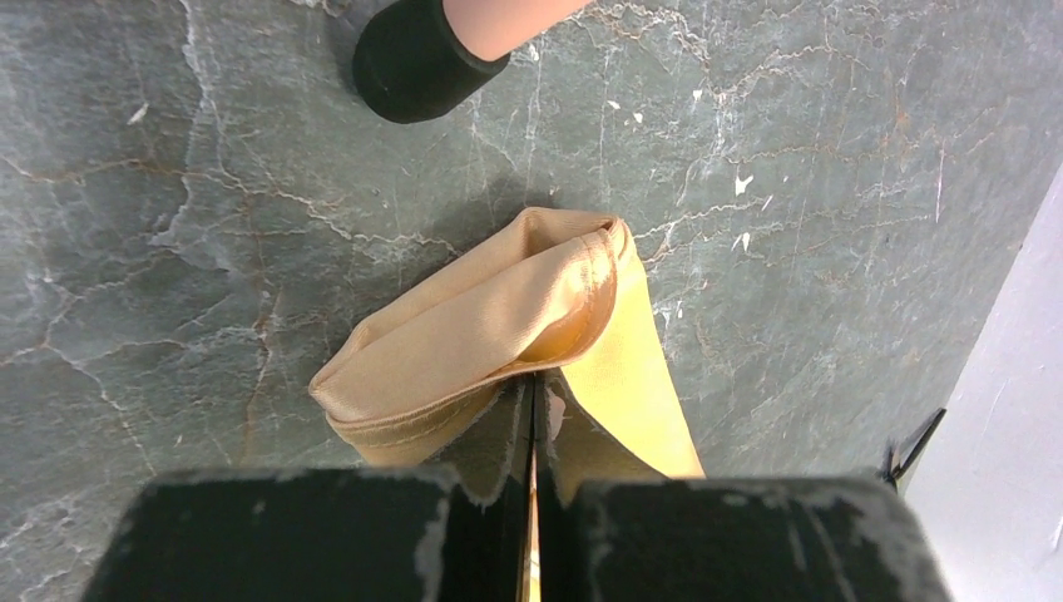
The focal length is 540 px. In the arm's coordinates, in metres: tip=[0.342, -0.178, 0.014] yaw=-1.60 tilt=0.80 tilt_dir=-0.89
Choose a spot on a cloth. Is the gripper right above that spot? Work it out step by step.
Cloth: pixel (533, 306)
Going straight down, the gripper lands at: (515, 359)
Gap right in the image ≈ -0.011 m, ignoring height (the point only appears right of the landing spot because of the viewpoint)
Gap up in the image ≈ 0.027 m
Image right, in the arm's axes = (cos(yaw), sin(yaw)) = (cos(-1.60), sin(-1.60)) = (-0.029, -1.000)
Image up, in the arm's axes = (-sin(yaw), cos(yaw)) = (1.000, -0.029)
Move = gap right × image right + gap up × image up = -0.011 × (-0.029, -1.000) + 0.027 × (1.000, -0.029) = (0.027, 0.010) m
Target = tip + move = (0.342, -0.178) + (0.027, 0.010) = (0.369, -0.168) m
Distance to move = √(0.027² + 0.010²) = 0.029 m
Lined up (within 0.02 m)? 0.029 ≥ 0.02, so no
